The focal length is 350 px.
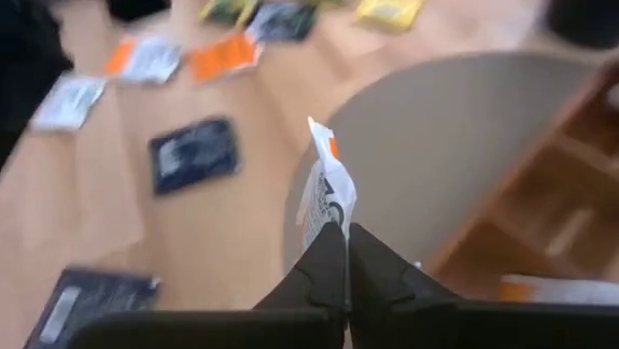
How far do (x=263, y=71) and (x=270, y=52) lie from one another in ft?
0.099

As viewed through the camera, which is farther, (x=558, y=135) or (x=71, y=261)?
(x=71, y=261)

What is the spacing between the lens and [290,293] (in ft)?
0.205

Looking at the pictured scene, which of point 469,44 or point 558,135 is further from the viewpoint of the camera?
point 469,44

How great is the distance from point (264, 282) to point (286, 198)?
67 millimetres

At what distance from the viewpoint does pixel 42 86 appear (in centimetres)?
16.6

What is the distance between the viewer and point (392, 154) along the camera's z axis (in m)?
0.290

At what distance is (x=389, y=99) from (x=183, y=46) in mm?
239

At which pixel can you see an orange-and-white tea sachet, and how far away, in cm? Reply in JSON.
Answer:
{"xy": [325, 187], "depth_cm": 11.9}

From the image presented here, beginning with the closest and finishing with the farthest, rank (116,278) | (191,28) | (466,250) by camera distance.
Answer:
(466,250) < (116,278) < (191,28)

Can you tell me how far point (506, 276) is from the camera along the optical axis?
0.676ft

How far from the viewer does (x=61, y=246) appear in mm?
268

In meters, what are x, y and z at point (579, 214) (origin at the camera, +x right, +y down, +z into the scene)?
(0.186, 0.028, 0.238)

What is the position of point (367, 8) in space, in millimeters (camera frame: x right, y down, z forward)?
(66, -189, 399)

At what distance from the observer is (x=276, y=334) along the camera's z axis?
3.5 centimetres

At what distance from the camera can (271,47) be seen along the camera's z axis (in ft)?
1.246

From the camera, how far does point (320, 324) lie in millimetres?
34

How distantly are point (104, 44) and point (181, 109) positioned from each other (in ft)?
0.533
